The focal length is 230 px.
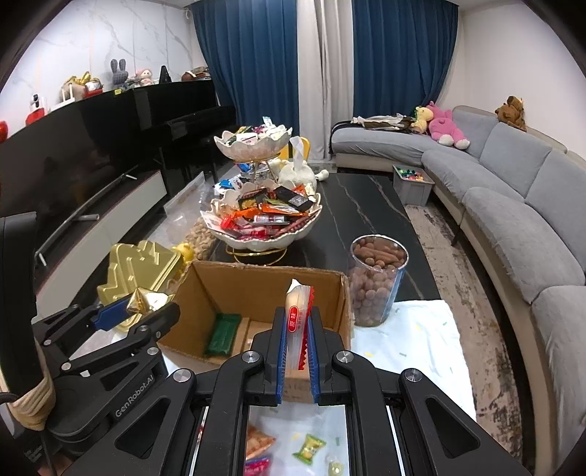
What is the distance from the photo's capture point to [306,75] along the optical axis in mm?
1816

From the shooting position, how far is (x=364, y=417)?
0.154 ft

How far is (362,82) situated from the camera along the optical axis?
1827mm

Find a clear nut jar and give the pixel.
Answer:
(377, 278)

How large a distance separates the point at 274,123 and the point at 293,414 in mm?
2554

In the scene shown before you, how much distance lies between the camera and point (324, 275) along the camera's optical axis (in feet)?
0.972

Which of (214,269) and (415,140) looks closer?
(214,269)

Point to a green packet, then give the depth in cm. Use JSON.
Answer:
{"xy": [221, 334], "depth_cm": 36.5}

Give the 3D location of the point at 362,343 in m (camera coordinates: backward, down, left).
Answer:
(-0.361, 0.159, -0.115)

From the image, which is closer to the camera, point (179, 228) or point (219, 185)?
point (179, 228)

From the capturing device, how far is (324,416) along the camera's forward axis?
26.9cm

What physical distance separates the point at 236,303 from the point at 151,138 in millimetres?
1618

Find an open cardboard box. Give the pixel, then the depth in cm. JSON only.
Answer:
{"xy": [256, 286], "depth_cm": 32.9}

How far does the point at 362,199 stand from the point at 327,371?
0.764 m

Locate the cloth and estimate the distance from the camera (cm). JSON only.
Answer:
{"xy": [421, 344], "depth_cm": 33.9}

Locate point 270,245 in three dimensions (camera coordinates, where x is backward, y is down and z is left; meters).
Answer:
(-0.445, -0.014, 0.052)

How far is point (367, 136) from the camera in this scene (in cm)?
157.1

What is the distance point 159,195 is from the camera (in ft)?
4.692

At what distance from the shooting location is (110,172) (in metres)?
1.143

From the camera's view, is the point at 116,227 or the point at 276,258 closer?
the point at 276,258

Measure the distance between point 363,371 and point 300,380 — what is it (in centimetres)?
14.9
